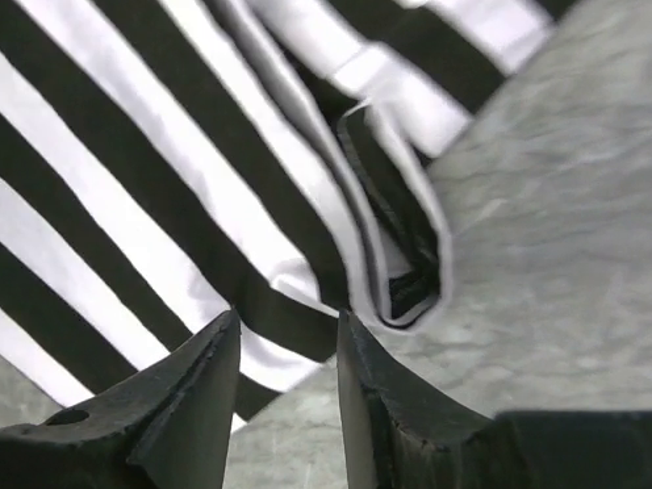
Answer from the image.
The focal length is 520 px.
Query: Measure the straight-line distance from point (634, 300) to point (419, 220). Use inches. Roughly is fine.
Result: About 4 in.
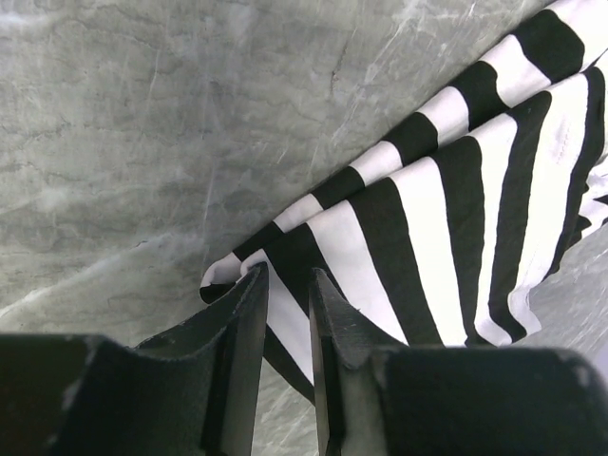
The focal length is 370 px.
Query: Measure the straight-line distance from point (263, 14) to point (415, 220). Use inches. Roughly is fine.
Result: About 4 in.
